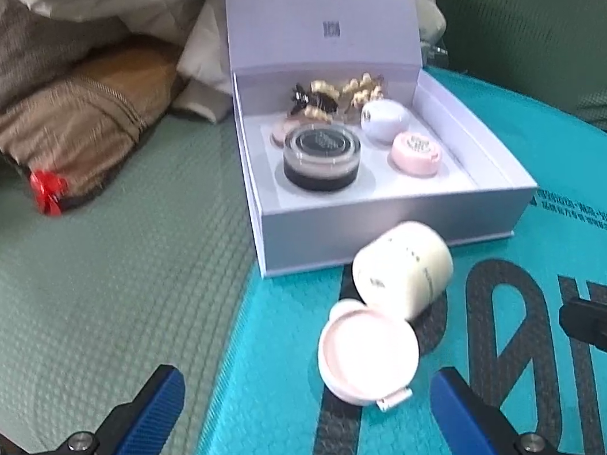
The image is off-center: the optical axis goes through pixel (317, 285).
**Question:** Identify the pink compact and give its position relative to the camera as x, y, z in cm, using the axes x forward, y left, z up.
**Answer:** (19.4, -3.4, -4.7)

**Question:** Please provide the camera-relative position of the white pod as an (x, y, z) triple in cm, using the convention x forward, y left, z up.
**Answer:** (30.8, -7.1, 14.3)

